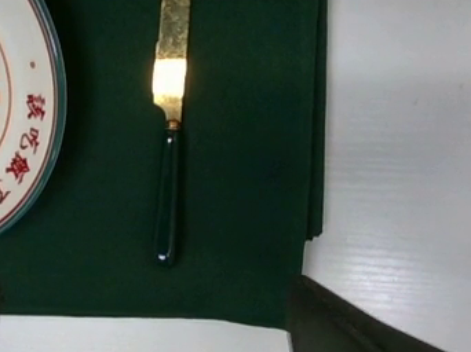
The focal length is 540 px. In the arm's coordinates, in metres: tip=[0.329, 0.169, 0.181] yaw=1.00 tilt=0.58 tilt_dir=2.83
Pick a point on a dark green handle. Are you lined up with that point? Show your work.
Dark green handle: at (168, 197)
Spot straight below the gripper: (200, 164)
Gap right in the image ≈ -0.018 m
Gap up in the image ≈ -0.019 m
Image right, in the arm's axes = (cos(yaw), sin(yaw)) = (cos(1.00), sin(1.00)) = (0.540, 0.841)
Image up, in the arm's axes = (-sin(yaw), cos(yaw)) = (-0.841, 0.540)
Move = gap right × image right + gap up × image up = -0.018 × (0.540, 0.841) + (-0.019) × (-0.841, 0.540) = (0.006, -0.025) m
New position = tip + move = (0.329, 0.169) + (0.006, -0.025) = (0.335, 0.144) m
Distance to move = √(0.006² + (-0.025)²) = 0.026 m
Lined up (within 0.02 m)? 0.026 ≥ 0.02, so no
